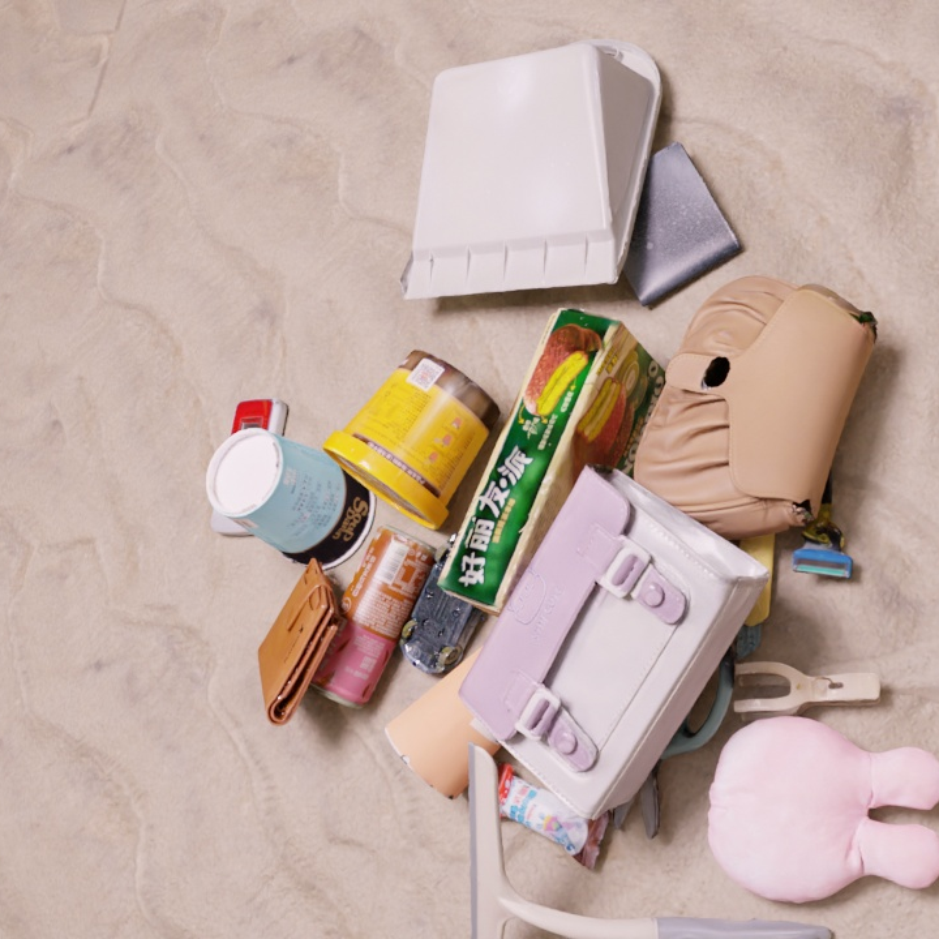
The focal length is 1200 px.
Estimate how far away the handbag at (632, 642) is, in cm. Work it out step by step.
Endpoints: (686, 514), (527, 770)
True size ≈ 20.6 cm
Size in the image = √((686 − 527)² + (770 − 514)²) = 301 px
Depth = focal length × true size ÷ size in the image = 1200 × 20.6 ÷ 301 = 82.1 cm
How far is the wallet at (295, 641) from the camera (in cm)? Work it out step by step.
Endpoints: (332, 582), (265, 710)
True size ≈ 12.0 cm
Size in the image = √((332 − 265)² + (710 − 582)²) = 144 px
Depth = focal length × true size ÷ size in the image = 1200 × 12.0 ÷ 144 = 100.0 cm
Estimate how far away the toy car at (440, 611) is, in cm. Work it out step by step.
Endpoints: (457, 543), (402, 653)
True size ≈ 10.1 cm
Size in the image = √((457 − 402)² + (653 − 543)²) = 123 px
Depth = focal length × true size ÷ size in the image = 1200 × 10.1 ÷ 123 = 98.5 cm
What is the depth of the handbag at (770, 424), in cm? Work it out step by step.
Endpoints: (813, 284), (727, 539)
True size ≈ 19.8 cm
Size in the image = √((813 − 727)² + (539 − 284)²) = 269 px
Depth = focal length × true size ÷ size in the image = 1200 × 19.8 ÷ 269 = 88.3 cm
